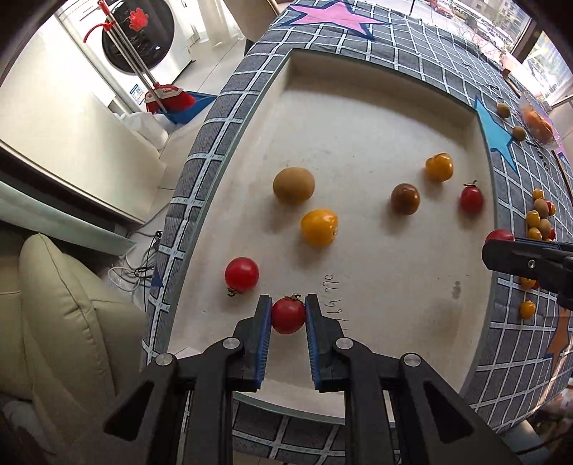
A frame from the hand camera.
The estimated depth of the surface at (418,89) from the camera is 0.156 m.
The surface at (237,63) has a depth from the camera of 0.953 m.
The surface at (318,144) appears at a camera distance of 0.168 m.
